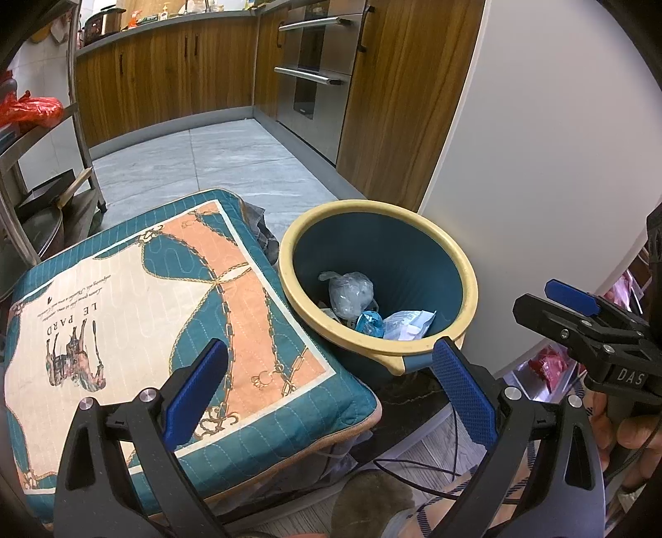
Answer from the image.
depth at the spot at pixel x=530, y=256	25 cm
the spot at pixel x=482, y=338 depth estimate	36 cm
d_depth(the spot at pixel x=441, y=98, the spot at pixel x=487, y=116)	14 cm
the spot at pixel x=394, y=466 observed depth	34 cm
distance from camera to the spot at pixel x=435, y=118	41 cm
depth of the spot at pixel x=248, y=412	20 cm
